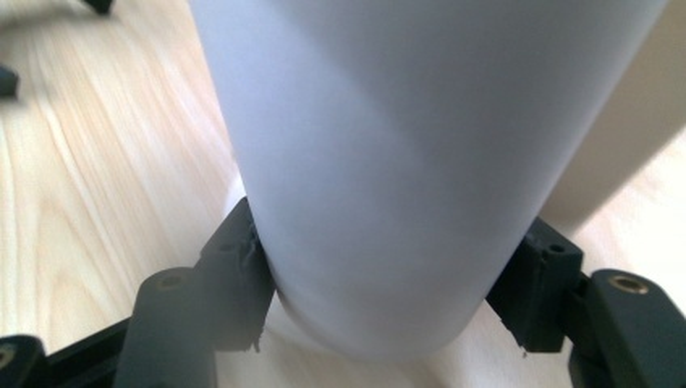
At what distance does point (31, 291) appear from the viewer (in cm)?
13.2

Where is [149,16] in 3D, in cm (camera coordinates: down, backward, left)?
(-13.3, -26.2, 14.4)

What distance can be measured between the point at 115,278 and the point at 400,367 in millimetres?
113

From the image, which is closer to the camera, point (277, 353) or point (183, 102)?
point (277, 353)

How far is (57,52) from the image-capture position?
229 mm

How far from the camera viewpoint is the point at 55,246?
0.145 m

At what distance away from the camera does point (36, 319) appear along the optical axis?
0.126 metres

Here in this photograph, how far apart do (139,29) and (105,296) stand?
20.6cm

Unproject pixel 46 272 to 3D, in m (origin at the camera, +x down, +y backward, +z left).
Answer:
(0.031, -0.137, 0.117)

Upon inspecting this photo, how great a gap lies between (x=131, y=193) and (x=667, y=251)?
0.764ft

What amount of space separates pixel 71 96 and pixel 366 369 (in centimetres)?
22.1

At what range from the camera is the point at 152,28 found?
25.3cm

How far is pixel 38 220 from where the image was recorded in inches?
5.98

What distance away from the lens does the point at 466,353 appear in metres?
0.120

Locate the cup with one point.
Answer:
(389,162)

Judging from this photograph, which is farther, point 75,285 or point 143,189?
point 143,189

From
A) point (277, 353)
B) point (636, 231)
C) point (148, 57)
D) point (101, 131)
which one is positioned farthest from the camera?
point (148, 57)

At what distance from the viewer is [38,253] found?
0.142 meters
